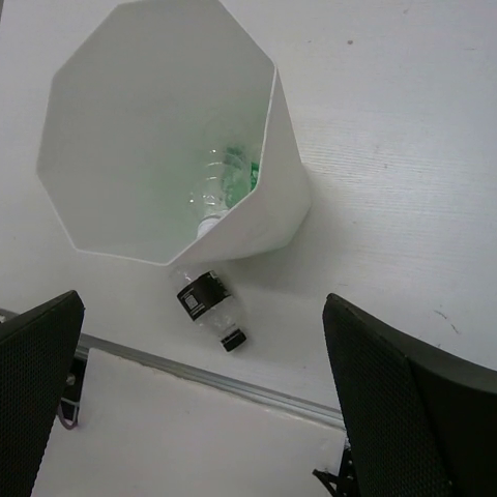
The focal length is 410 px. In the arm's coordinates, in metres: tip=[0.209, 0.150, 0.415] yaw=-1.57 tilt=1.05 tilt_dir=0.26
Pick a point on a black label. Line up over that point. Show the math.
Black label: at (205, 292)
Where the gripper would land: (341, 299)
Error right in the picture ≈ -0.166 m
Error up in the picture ≈ 0.008 m
Picture right, in the arm's axes = (cos(yaw), sin(yaw)) = (cos(-1.57), sin(-1.57)) = (0.001, -1.000)
Picture up, in the arm's axes = (-sin(yaw), cos(yaw)) = (1.000, 0.001)
Move = error right * picture right + error up * picture up = -0.166 * (0.001, -1.000) + 0.008 * (1.000, 0.001) = (0.008, 0.166) m
Goal = tip + move = (0.209, 0.150) + (0.008, 0.166) = (0.217, 0.316) m
Distance to move = sqrt(0.008^2 + 0.166^2) = 0.166 m
Already lined up (within 0.02 m)? 0.166 >= 0.02, so no
